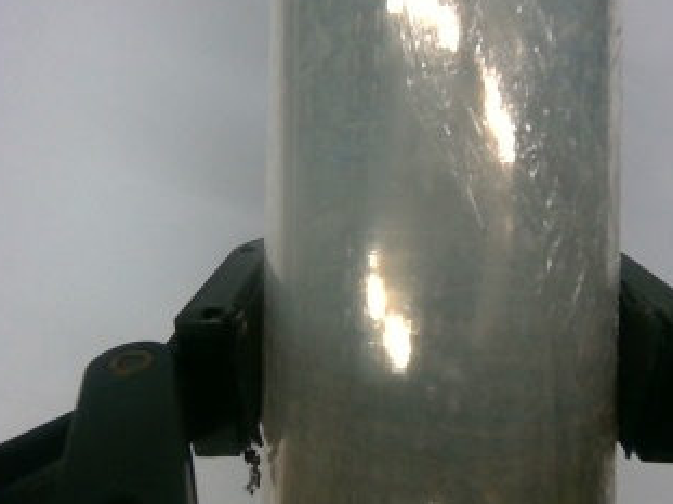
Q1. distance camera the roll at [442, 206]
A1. 6.3 centimetres

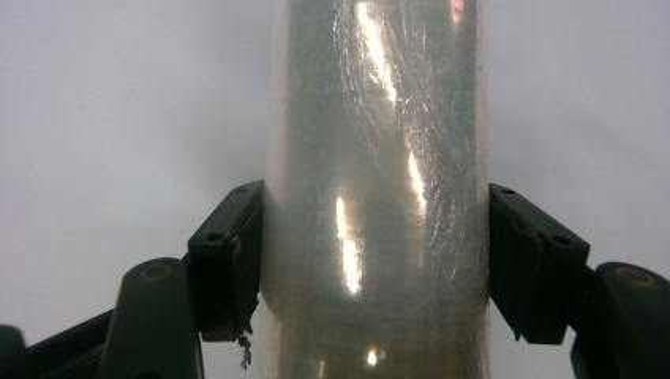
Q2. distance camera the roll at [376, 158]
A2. 7.1 centimetres

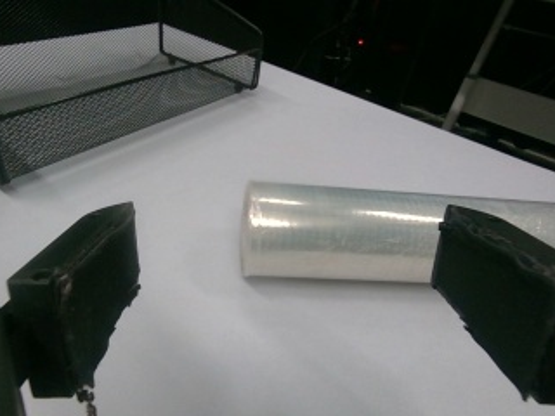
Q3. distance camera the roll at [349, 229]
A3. 22.1 centimetres

